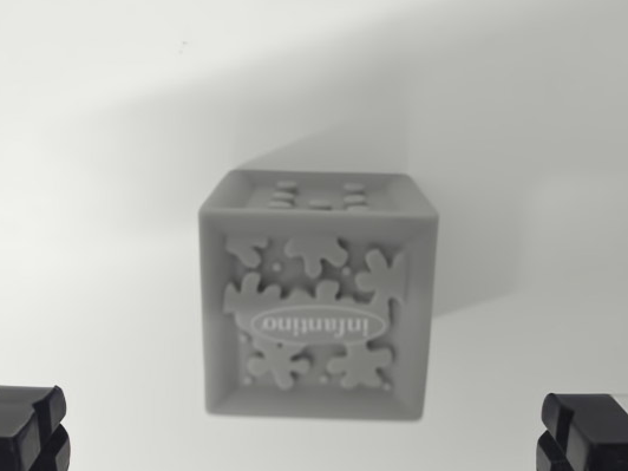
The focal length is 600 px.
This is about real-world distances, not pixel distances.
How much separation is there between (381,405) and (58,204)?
116 millimetres

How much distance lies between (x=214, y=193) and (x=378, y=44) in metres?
0.064

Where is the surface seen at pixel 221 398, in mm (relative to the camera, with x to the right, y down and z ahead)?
(-23, 41, 148)

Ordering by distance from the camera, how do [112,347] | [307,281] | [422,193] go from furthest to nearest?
[112,347] > [422,193] > [307,281]

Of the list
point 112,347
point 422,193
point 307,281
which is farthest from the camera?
point 112,347

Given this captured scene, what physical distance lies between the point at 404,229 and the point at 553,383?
0.104m

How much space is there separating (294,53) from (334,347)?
8.5 centimetres

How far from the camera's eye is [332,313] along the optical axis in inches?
5.62

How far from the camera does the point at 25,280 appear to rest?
194 millimetres

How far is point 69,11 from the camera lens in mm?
172

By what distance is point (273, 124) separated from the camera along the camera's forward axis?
0.180 m

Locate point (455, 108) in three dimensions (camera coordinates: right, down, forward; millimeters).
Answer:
(42, -38, 178)

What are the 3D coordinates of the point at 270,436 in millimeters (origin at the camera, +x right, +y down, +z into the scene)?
(-15, 70, 209)

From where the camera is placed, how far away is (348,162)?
183 mm

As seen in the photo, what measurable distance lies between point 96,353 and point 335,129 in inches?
4.29

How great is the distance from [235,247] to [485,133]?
0.288 ft

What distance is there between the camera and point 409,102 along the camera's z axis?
17.8 cm

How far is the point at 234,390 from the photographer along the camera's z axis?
0.150 m

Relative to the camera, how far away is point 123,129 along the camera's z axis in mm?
181

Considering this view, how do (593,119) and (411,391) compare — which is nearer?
(411,391)

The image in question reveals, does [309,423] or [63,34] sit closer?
[63,34]

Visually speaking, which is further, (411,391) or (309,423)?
(309,423)

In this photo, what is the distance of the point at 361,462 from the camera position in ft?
0.694
